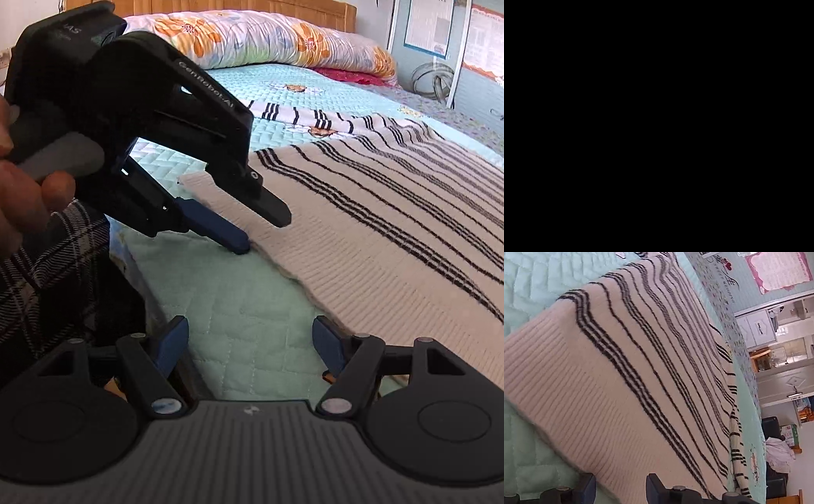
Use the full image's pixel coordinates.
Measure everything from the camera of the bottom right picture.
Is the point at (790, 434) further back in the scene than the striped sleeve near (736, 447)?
Yes.
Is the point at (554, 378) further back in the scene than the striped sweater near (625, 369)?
No.
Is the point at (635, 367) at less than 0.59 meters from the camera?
Yes.
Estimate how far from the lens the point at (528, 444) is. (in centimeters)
12.2 centimeters.
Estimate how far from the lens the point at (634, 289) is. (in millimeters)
302 millimeters.
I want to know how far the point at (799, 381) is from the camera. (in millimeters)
2838 millimeters.
